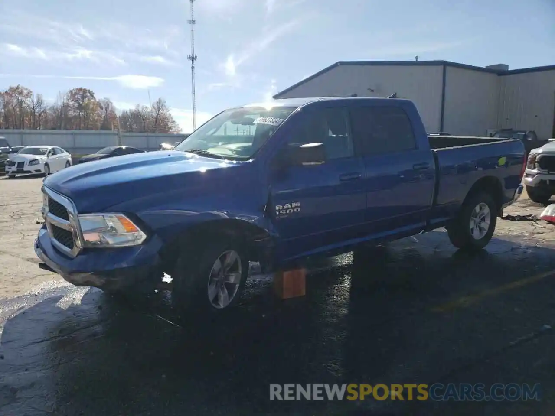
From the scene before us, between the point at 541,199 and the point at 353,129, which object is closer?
the point at 353,129

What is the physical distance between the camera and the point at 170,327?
430cm

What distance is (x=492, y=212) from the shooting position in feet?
23.5

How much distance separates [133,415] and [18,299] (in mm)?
2645

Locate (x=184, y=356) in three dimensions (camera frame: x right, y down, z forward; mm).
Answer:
(-680, 1089, 3736)

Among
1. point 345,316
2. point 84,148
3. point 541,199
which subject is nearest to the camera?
point 345,316

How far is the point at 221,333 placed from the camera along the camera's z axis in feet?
13.6

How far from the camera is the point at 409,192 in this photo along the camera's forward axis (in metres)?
5.72

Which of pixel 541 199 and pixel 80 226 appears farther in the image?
pixel 541 199

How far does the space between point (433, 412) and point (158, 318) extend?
2.46m

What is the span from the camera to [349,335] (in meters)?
4.19

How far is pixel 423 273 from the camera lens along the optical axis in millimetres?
6090

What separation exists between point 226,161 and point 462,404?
2.59 meters

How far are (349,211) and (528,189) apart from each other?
24.9ft

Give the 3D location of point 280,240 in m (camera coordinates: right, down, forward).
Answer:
(0.03, 0.29, 4.55)

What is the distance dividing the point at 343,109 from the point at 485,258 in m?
3.08

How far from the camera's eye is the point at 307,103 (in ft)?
16.5

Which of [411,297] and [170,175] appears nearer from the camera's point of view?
[170,175]

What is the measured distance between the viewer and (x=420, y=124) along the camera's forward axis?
6.13m

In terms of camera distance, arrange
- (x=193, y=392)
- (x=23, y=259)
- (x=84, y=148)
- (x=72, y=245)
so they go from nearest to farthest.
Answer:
(x=193, y=392) → (x=72, y=245) → (x=23, y=259) → (x=84, y=148)

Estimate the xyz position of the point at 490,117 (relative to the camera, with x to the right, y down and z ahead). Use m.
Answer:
(14.19, -6.02, 34.03)

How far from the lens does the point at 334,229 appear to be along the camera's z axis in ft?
16.4

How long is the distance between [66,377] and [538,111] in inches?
1385
